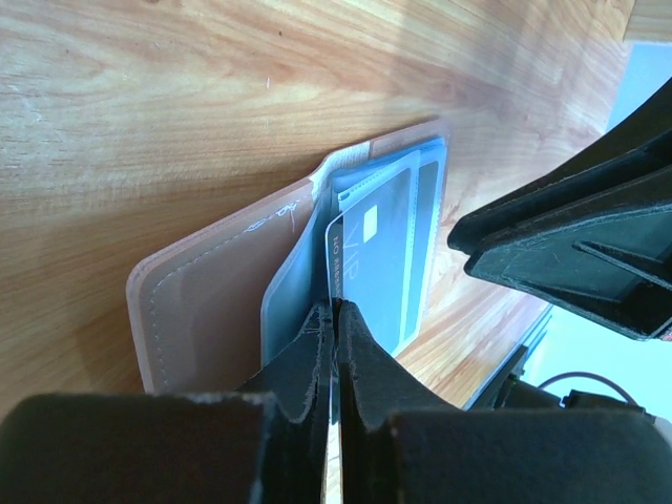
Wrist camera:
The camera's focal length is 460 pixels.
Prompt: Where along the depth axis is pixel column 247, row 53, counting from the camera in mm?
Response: Approx. 107 millimeters.

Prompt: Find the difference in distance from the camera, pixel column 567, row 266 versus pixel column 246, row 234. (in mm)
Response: Approx. 37 millimeters.

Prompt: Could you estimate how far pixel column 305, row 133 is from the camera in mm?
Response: Approx. 132 millimeters.

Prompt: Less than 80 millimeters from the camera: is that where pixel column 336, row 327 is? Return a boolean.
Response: False

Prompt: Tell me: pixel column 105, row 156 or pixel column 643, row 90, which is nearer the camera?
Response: Pixel column 105, row 156.

